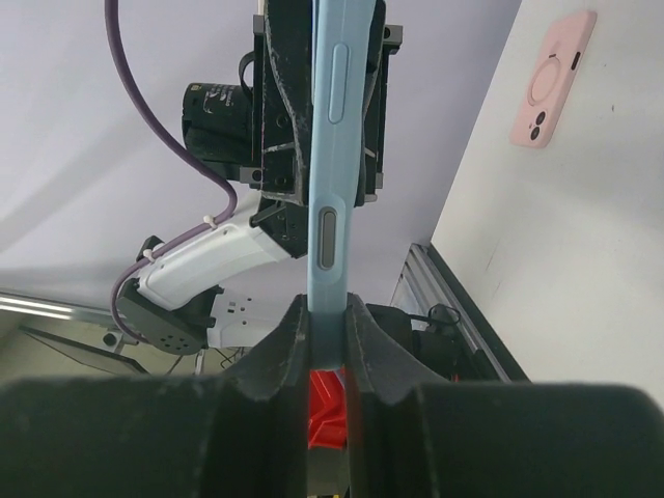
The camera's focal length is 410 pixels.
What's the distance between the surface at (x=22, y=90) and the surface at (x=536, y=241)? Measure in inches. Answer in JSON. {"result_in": 32.0}
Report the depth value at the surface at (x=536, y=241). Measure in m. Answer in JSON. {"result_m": 0.454}
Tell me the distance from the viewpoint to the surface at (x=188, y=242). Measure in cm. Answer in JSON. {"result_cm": 40.7}
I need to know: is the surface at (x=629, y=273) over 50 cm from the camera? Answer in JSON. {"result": false}
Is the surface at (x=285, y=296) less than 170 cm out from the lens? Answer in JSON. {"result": true}
